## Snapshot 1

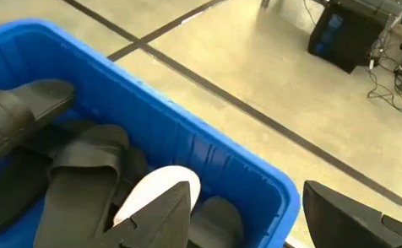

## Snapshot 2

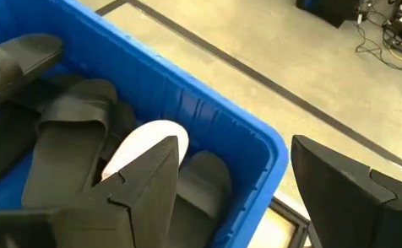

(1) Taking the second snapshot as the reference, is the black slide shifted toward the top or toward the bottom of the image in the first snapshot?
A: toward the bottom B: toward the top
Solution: A
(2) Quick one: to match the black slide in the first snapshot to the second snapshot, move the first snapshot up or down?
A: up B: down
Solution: A
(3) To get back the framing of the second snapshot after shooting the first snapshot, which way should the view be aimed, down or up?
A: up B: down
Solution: B
